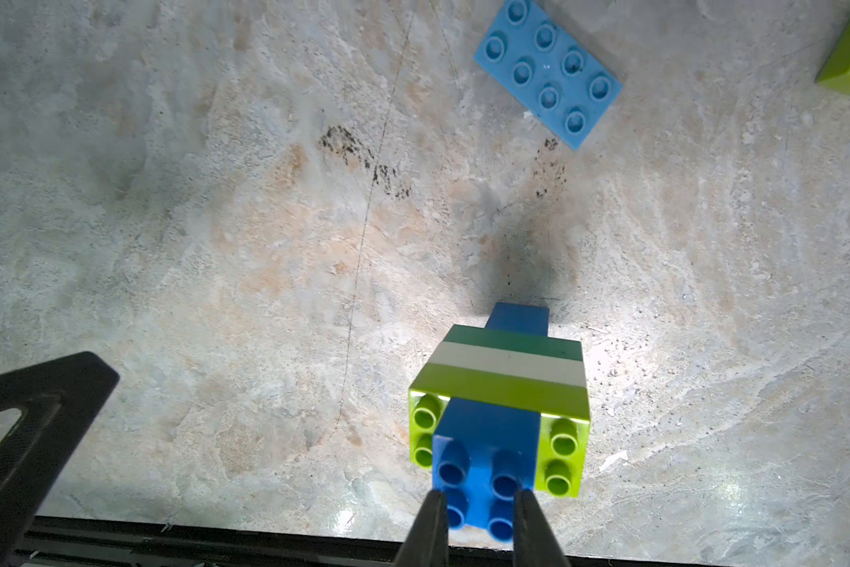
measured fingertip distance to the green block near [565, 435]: 3.6 cm
